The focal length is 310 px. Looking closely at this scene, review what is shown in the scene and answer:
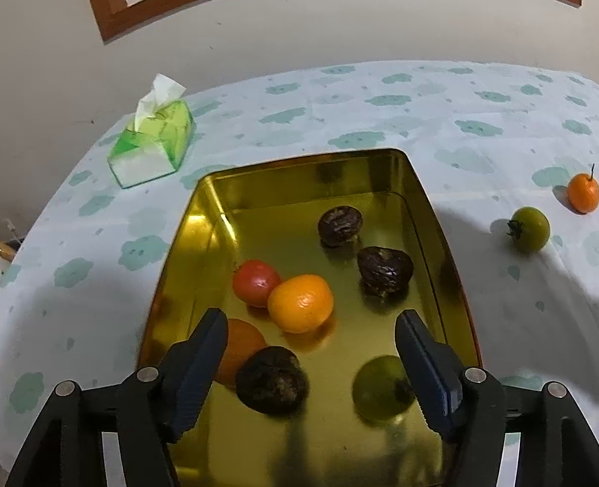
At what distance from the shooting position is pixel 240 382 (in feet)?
0.479

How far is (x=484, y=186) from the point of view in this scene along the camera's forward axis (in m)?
0.252

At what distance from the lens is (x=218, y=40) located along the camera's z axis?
67.6 centimetres

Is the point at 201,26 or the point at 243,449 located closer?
the point at 243,449

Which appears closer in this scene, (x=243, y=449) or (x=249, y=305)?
(x=243, y=449)

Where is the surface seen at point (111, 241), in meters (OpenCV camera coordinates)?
(-0.213, -0.001, 0.298)

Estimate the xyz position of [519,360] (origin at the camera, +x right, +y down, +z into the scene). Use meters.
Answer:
(0.140, 0.077, 0.148)

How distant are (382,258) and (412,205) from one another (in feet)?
0.214

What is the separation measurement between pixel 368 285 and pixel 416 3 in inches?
31.50

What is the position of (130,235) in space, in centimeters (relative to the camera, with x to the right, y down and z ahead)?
(-18.6, -0.8, 29.8)

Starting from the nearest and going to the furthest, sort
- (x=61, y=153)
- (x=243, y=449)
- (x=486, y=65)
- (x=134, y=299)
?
(x=243, y=449), (x=134, y=299), (x=486, y=65), (x=61, y=153)

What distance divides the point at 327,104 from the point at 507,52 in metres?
0.724

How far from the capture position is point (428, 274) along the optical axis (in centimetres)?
20.4

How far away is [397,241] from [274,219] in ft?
0.353

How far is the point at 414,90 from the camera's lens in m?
0.417

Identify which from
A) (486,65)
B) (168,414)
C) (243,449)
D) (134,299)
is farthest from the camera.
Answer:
(486,65)

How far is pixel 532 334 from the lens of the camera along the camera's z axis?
0.509 ft

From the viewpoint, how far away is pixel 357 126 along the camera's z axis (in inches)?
14.12

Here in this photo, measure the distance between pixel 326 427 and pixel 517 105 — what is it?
0.506 metres

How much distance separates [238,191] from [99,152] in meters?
0.437

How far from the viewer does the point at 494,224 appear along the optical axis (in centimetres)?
22.1

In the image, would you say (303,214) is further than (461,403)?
Yes

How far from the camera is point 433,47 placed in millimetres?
660
